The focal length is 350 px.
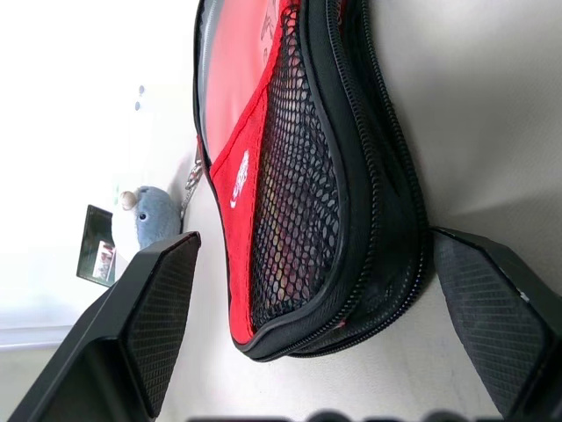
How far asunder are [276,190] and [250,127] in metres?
0.047

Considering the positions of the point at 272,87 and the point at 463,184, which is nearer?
the point at 463,184

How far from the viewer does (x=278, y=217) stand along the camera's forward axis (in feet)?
0.383

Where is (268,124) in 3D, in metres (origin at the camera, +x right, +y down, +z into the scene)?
(-0.003, -0.032, 0.131)

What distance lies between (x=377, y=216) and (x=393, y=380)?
0.176 ft

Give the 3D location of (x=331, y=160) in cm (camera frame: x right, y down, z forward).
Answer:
(1.5, -1.3, 9.3)

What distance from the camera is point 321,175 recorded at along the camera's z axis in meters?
0.096

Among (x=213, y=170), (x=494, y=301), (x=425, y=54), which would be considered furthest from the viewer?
(x=213, y=170)

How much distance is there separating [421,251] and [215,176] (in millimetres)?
135

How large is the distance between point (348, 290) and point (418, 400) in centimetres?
4.3

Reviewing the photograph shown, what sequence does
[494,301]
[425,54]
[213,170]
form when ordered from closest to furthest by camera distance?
1. [494,301]
2. [425,54]
3. [213,170]

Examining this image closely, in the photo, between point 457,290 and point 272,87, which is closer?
point 457,290

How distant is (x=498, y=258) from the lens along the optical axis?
0.073 m

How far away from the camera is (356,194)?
0.285 feet

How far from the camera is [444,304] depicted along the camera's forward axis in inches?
3.70

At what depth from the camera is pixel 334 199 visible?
0.296 feet

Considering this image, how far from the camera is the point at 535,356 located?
0.199 feet

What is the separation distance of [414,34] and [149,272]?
0.106 meters

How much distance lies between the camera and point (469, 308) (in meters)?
0.080

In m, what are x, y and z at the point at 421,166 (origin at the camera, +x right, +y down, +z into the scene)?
(0.044, -0.013, 0.104)

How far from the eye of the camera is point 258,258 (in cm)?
12.3

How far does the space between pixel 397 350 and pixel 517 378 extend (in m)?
0.041
